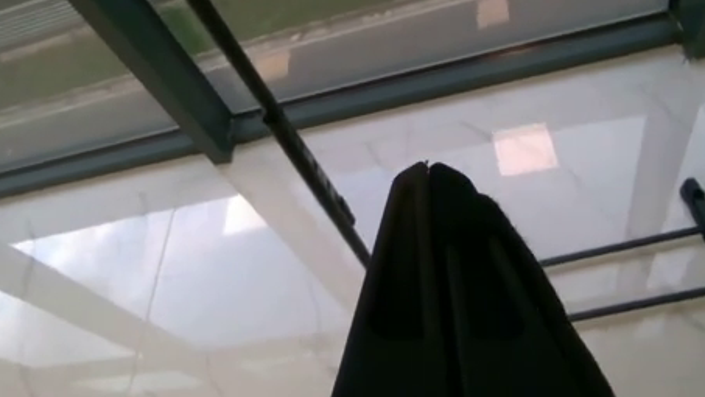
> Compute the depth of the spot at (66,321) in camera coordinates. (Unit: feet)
5.4 feet.
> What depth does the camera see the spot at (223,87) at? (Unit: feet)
5.4 feet.
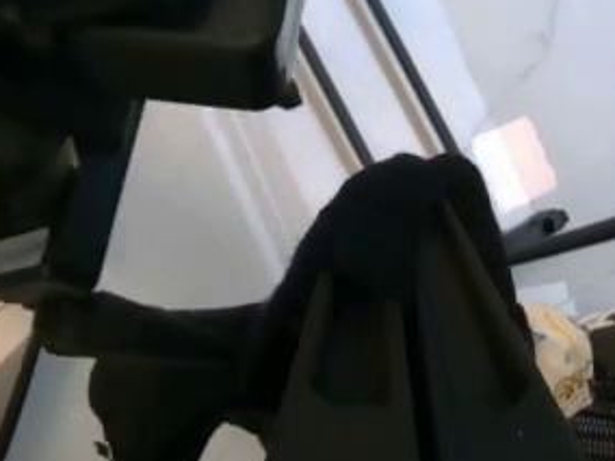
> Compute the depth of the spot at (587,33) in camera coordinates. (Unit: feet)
4.0 feet.
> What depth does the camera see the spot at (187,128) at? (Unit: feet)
3.1 feet.
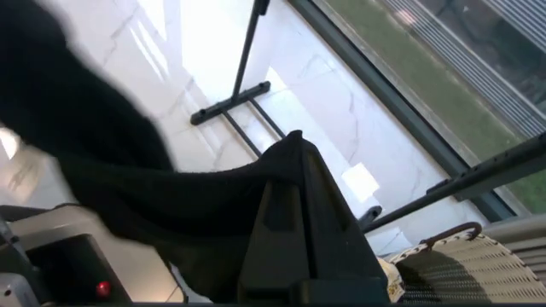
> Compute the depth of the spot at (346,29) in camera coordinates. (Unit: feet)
4.8 feet.
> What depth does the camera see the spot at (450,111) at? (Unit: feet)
4.1 feet.
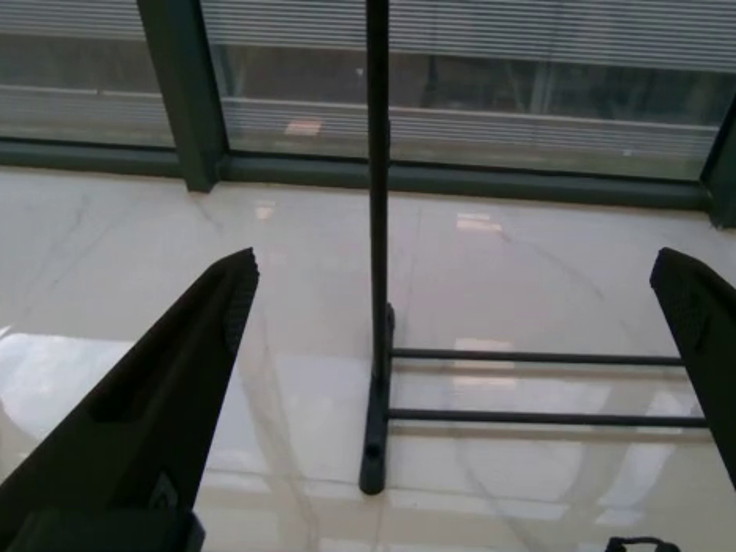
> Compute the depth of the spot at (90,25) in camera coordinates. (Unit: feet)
4.5 feet.
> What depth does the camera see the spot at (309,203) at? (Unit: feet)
4.7 feet.
